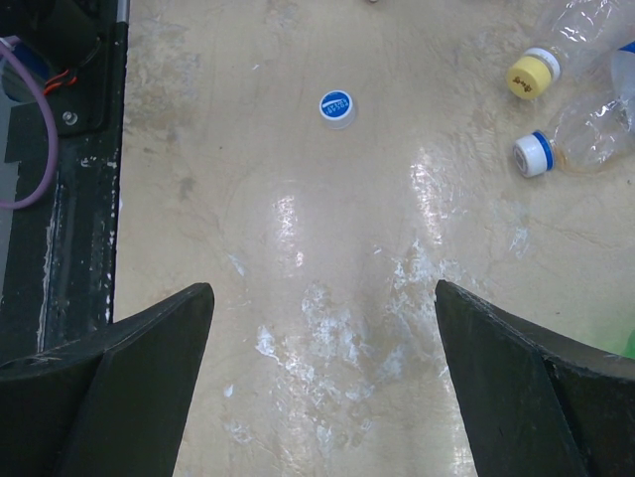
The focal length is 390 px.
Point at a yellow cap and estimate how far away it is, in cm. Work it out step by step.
Location: (530, 75)
Edge pixels: (515, 64), (542, 91)
Size in pixels = √((542 - 515)² + (91 - 64)²) = 38 px
Actual size ≈ 2.8 cm
Depth = focal length · actual size / size in pixels = 390 · 2.8 / 38 = 28.7 cm
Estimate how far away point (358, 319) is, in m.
0.30
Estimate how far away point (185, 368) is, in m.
0.12
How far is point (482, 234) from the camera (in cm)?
29.9
